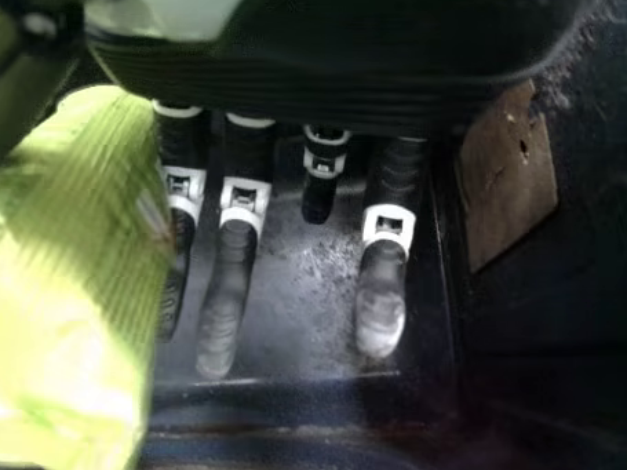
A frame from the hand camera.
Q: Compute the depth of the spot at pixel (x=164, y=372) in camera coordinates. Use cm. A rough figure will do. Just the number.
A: 33
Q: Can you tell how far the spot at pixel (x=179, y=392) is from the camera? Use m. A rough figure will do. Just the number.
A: 0.32
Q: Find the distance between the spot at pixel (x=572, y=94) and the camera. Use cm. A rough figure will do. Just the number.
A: 11
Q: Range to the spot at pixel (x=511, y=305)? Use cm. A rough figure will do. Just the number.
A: 18
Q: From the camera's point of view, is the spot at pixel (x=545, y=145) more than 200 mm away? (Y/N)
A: N.
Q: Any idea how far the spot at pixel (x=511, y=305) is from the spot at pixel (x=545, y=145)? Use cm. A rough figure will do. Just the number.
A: 7
